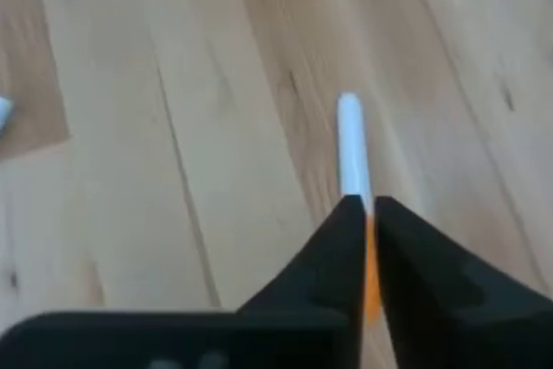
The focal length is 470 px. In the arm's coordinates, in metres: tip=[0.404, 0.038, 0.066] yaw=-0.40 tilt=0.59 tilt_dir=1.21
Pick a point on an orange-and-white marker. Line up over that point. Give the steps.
Orange-and-white marker: at (352, 129)
Going straight down, the gripper lands at: (355, 222)
Offset right in the picture ≈ -0.001 m
Offset up in the picture ≈ 0.038 m
Picture right, in the arm's axes = (cos(yaw), sin(yaw)) = (cos(-0.40), sin(-0.40)) = (0.921, -0.389)
Picture up, in the arm's axes = (-sin(yaw), cos(yaw)) = (0.389, 0.921)
Move = offset right × picture right + offset up × picture up = -0.001 × (0.921, -0.389) + 0.038 × (0.389, 0.921) = (0.014, 0.035) m
Goal = tip + move = (0.404, 0.038) + (0.014, 0.035) = (0.418, 0.073) m
Distance to move = √(0.014² + 0.035²) = 0.038 m
Lined up to begin with (within 0.02 m)? 0.038 ≥ 0.02, so no
